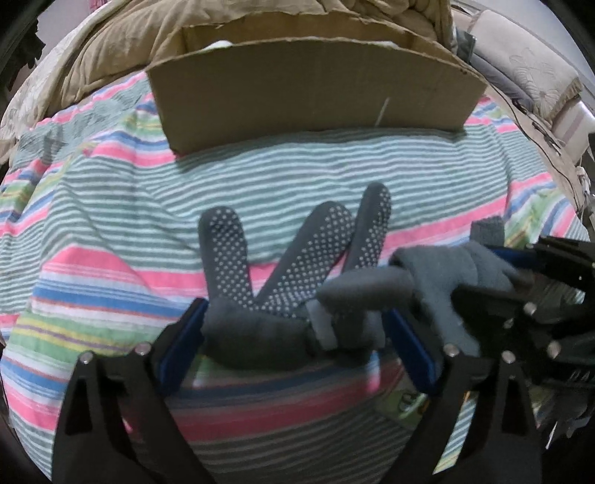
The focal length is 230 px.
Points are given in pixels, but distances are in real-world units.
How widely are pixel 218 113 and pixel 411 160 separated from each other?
0.427 ft

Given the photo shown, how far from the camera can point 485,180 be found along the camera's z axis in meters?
0.15

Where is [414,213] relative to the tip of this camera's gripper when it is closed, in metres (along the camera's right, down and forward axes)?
(0.076, -0.052, 0.001)

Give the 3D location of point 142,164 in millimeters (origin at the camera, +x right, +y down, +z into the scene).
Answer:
(-103, -52, 122)

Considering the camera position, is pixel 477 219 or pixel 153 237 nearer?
pixel 153 237

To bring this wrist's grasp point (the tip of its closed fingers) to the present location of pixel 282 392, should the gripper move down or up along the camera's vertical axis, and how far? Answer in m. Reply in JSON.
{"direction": "down", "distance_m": 0.034}

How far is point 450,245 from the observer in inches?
5.30

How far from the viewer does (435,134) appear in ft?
0.51

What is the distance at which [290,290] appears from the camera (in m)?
0.10

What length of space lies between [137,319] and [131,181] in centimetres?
8.3

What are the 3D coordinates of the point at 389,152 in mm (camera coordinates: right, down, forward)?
(65, -61, 140)

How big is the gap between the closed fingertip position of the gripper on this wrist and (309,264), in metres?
0.03

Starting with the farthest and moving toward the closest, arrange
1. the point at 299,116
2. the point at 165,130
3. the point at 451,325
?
the point at 299,116 > the point at 165,130 > the point at 451,325

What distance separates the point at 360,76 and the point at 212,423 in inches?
7.52

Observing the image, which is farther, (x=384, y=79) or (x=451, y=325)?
(x=384, y=79)

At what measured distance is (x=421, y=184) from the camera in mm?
135

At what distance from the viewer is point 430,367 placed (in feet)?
0.20

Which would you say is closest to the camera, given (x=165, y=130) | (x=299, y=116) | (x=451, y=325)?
(x=451, y=325)

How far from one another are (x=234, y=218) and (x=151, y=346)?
0.07m

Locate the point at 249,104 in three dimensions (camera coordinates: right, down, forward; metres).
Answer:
(-0.026, -0.076, 0.109)

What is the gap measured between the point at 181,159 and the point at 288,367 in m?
0.14

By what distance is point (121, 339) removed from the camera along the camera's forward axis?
69mm

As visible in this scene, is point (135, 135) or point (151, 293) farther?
point (135, 135)

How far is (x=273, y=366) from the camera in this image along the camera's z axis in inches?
3.60

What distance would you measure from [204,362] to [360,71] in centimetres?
17.3

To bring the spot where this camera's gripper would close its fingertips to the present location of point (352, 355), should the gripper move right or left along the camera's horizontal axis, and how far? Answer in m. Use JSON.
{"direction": "right", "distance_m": 0.029}

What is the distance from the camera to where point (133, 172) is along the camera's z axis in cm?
11.5
